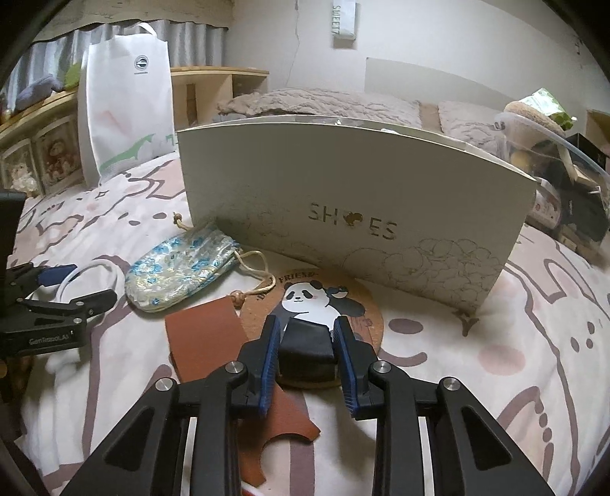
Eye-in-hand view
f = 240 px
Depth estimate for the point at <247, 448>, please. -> 8 centimetres
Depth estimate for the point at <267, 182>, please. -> 17 centimetres
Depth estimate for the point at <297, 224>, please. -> 18 centimetres
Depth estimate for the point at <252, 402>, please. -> 6 centimetres
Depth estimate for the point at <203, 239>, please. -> 20 centimetres
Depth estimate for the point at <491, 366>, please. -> 11 centimetres
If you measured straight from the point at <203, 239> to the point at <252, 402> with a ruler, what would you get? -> 17 centimetres
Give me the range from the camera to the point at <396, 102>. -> 76 centimetres
